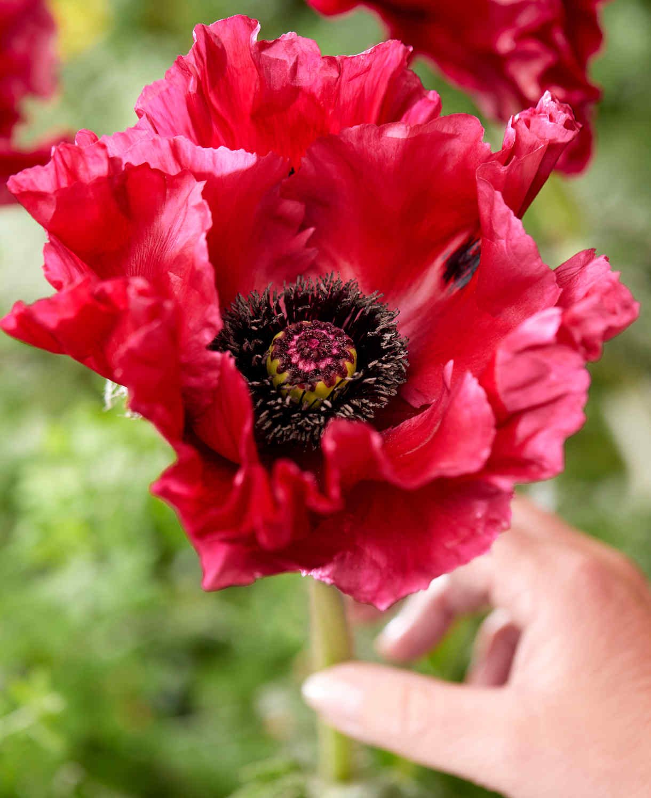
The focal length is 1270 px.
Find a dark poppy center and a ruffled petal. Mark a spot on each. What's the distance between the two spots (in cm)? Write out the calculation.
Dark poppy center: at (314, 356), depth ≈ 29.7 cm
Ruffled petal: at (279, 90), depth ≈ 28.7 cm
Difference across the image ≈ 6.0 cm
Depth difference = 29.7 - 28.7 = 1.0 cm
Distance = √(difference across the image² + depth difference²) = √(6.0² + 1.0²) = 6.1 cm
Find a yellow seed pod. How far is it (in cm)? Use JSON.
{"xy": [311, 362], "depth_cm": 29.6}
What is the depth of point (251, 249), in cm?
29.9
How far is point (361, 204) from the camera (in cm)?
29.9
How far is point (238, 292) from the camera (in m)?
0.307
